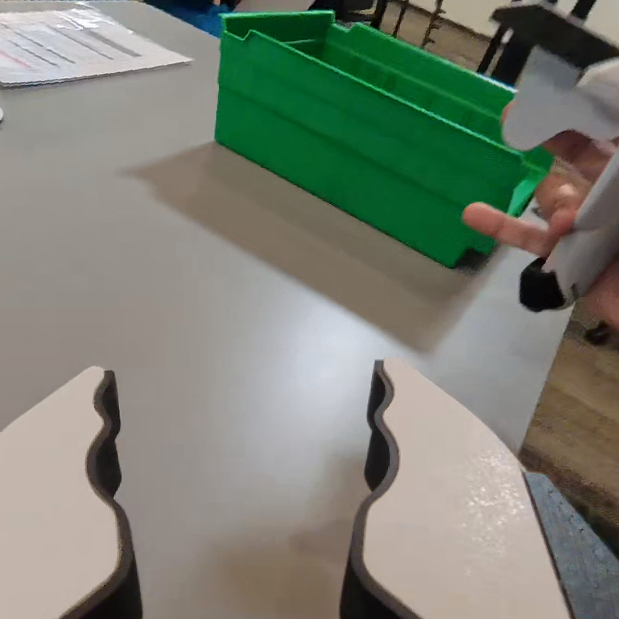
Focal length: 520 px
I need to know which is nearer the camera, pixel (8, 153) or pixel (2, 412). That's pixel (2, 412).
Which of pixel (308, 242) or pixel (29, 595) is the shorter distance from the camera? Looks like pixel (29, 595).
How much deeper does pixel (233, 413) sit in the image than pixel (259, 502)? 0.04 m farther.
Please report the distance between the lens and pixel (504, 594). 0.07 m.
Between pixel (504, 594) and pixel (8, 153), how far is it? Somewhere around 0.46 m.
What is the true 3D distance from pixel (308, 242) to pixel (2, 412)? Straight line: 0.28 m.
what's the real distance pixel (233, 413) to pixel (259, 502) Estimated: 0.05 m.
